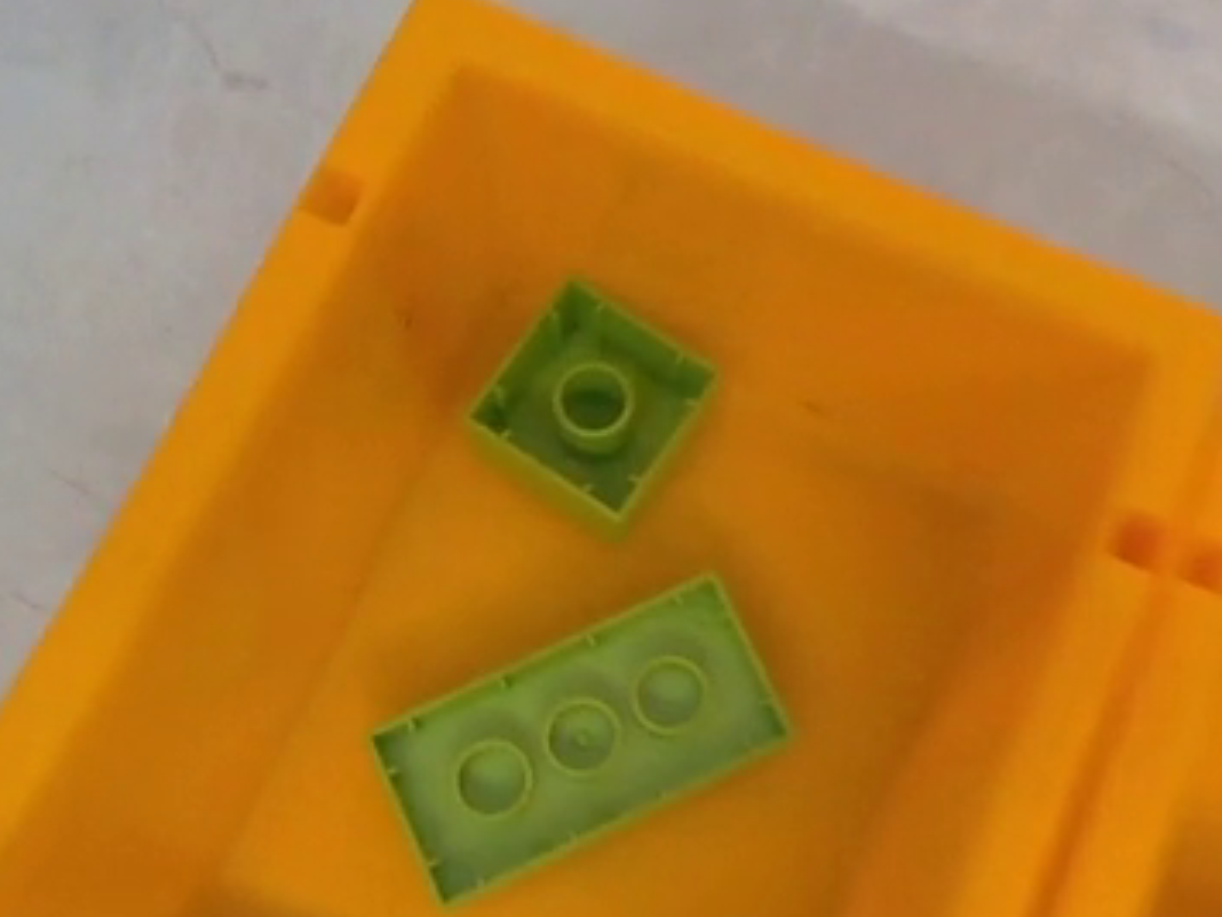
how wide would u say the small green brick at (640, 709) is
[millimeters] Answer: 30 mm
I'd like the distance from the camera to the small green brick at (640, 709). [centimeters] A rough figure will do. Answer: 22 cm
